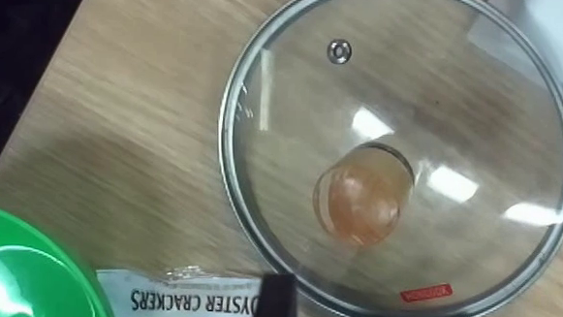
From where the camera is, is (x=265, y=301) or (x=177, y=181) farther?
(x=177, y=181)

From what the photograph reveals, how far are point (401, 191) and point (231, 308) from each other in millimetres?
128

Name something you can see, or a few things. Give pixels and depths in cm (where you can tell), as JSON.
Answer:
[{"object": "glass pan lid", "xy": [411, 114]}, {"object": "wooden knob", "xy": [365, 197], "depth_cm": 28.5}]

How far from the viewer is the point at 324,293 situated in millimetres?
372

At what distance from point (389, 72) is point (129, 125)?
0.139m

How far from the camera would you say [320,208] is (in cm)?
29.4

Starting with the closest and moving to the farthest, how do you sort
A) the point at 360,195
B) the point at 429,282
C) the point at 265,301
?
1. the point at 265,301
2. the point at 360,195
3. the point at 429,282

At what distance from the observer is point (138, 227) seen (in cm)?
39.1

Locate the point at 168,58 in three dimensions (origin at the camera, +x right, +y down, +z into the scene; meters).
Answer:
(-0.057, -0.051, 0.380)

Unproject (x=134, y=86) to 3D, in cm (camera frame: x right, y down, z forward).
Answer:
(-7.5, -3.6, 38.4)

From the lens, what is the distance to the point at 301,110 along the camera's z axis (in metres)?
0.372

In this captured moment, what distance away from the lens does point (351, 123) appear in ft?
1.210

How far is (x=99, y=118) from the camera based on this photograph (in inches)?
15.30

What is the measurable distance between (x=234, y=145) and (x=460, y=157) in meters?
0.116

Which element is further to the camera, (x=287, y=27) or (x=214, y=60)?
(x=214, y=60)

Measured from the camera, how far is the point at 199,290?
0.380m

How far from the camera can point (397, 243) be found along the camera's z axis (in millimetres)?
371
